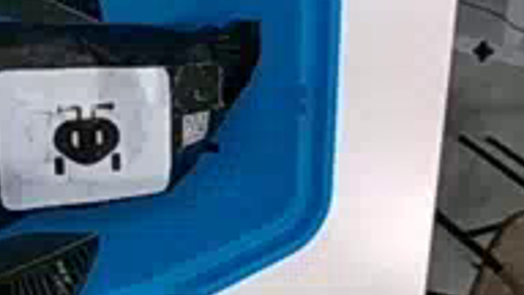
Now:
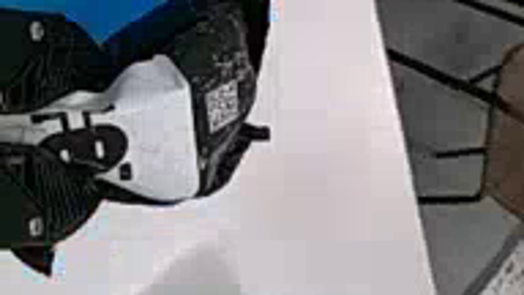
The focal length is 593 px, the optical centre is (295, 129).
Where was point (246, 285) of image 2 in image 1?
out of view
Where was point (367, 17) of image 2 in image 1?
[428, 174]
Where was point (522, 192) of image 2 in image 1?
out of view
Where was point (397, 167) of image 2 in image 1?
out of view
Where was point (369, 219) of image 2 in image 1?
out of view
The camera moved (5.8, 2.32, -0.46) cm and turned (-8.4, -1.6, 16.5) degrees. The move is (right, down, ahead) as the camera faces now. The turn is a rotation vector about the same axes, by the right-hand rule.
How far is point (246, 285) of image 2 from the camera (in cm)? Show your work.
Same point in image 1: out of view, so can't triangulate
Estimated depth: about 44.1 cm
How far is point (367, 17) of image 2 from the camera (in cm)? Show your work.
Same point in image 1: (428, 174)
Lens distortion: small
Without the rotation = (428, 174) rotated by (8.4, 1.6, -16.5) degrees = (441, 46)
Disparity in x = 441 - 367 = 74 px
Pixels from centre = 441 - 295 = 146 px
Depth = (focal length * move right - pixels from centre * move ahead) / disparity = (593 * 5.8 - 146 * (-0.46)) / 74 = (3439.4 - (-67.16)) / 74 = 3506.56 / 74 = 47.4 cm
